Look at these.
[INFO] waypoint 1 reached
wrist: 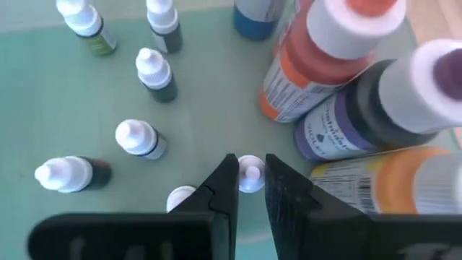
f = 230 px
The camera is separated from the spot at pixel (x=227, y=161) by 9.5 centimeters.
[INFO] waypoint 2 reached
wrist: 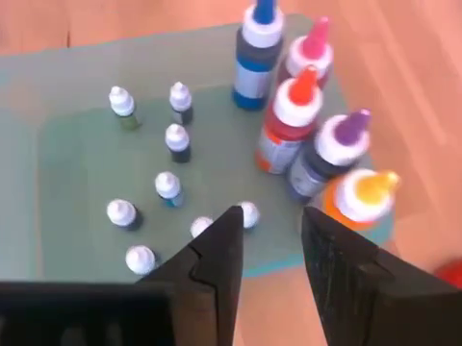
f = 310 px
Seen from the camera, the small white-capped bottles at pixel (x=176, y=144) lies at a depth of 23.7 centimeters.
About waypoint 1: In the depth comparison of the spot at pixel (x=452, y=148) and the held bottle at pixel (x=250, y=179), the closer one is the held bottle at pixel (x=250, y=179).
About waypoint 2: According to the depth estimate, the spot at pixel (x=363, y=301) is 6.2 centimeters from the camera.
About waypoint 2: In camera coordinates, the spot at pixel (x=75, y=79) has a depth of 29.5 centimeters.
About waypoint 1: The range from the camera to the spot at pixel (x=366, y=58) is 8.5 centimeters.
